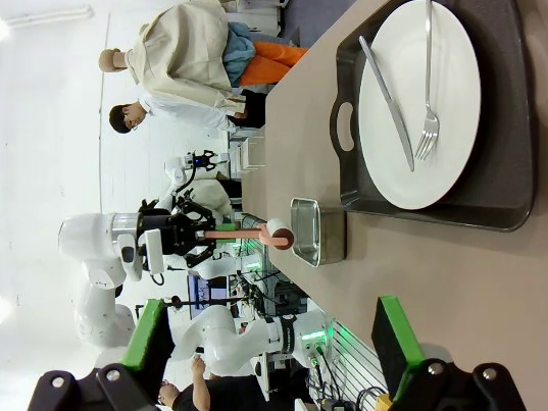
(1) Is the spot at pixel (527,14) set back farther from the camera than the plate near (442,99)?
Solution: No
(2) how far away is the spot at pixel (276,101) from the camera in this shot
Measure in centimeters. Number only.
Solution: 116.0
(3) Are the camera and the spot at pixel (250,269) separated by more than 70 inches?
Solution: Yes
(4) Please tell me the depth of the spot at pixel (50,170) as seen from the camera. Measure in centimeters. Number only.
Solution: 328.9
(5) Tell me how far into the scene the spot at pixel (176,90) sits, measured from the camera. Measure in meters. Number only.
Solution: 1.875
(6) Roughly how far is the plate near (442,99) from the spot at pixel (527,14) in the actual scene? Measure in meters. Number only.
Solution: 0.141
